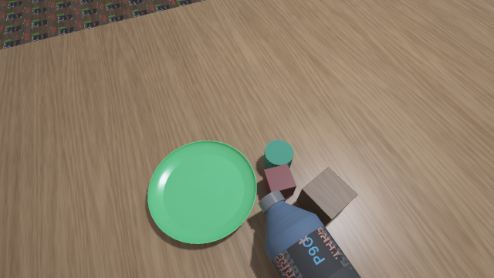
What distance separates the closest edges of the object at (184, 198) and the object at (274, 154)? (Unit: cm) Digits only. 2
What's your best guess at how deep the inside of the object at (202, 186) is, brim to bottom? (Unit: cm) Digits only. 1
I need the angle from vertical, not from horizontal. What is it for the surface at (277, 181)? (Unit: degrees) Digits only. 90
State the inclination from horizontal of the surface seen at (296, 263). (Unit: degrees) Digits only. 34
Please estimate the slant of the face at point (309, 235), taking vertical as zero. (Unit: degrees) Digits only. 81
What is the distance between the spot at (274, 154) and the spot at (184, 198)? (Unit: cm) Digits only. 13
